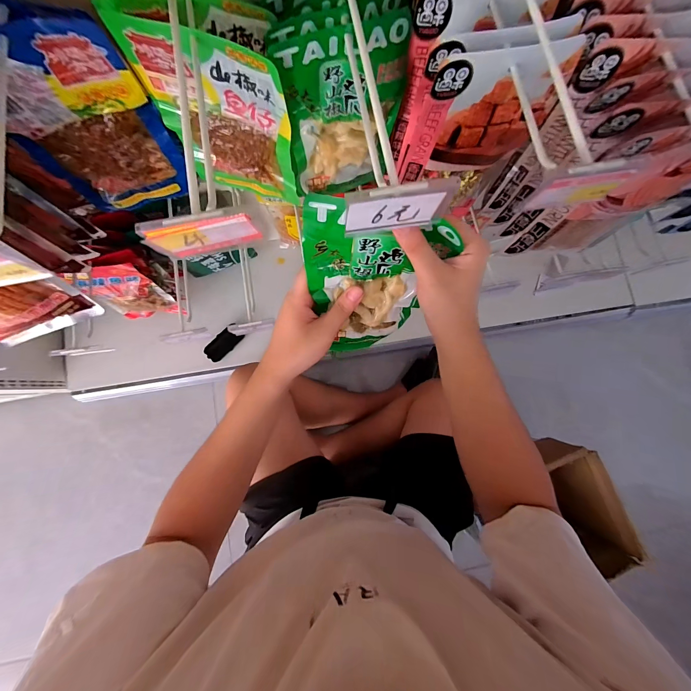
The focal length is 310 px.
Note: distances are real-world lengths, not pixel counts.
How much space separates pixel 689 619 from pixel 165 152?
2.103 m

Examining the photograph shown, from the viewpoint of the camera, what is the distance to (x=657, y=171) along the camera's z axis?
0.324 m

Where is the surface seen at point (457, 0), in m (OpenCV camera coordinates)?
(0.107, -0.329, 0.292)

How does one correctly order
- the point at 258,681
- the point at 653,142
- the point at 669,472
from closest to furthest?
1. the point at 258,681
2. the point at 653,142
3. the point at 669,472

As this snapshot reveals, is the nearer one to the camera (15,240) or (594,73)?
(594,73)

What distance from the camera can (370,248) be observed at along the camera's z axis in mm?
285

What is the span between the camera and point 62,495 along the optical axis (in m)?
0.939

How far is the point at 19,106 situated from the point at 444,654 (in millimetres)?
635

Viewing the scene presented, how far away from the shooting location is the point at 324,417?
785 millimetres

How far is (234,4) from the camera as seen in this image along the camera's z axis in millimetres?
291

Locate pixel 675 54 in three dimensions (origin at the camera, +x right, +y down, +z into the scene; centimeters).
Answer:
(31.0, -27.3, 28.7)

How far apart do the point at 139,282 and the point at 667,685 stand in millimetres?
851

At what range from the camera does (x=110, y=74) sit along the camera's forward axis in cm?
32.5

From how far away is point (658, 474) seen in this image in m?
1.510

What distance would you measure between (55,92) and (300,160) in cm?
25.9

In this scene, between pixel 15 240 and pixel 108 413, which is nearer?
pixel 15 240

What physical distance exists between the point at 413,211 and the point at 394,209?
0.018 m

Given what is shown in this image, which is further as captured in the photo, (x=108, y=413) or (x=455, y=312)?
(x=108, y=413)

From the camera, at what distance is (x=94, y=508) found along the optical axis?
3.027 feet

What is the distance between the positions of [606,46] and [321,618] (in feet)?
1.848

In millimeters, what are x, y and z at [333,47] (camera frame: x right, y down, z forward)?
(-11, -277, 284)

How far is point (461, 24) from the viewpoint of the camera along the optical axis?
0.306 metres

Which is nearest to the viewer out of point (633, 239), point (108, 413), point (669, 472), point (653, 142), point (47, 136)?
point (653, 142)
